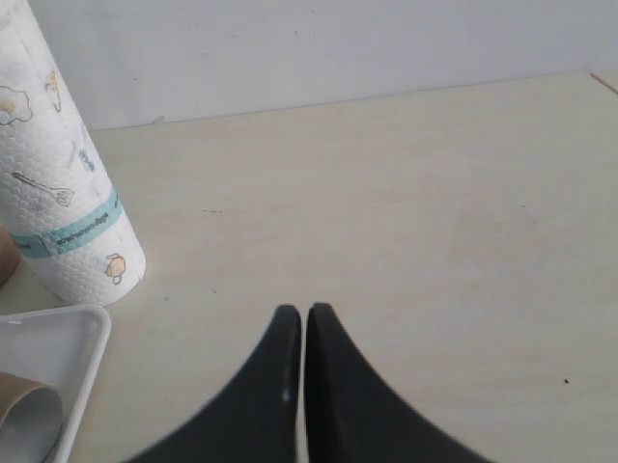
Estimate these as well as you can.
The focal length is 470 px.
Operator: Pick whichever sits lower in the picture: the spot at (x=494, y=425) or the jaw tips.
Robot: the spot at (x=494, y=425)
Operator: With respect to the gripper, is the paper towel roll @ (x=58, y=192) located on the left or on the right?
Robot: left
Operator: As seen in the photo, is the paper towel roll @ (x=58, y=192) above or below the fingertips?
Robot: above
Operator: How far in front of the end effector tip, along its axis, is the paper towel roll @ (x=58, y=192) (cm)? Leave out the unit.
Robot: 22
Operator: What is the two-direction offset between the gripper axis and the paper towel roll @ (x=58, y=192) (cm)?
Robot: 17 left, then 3 down
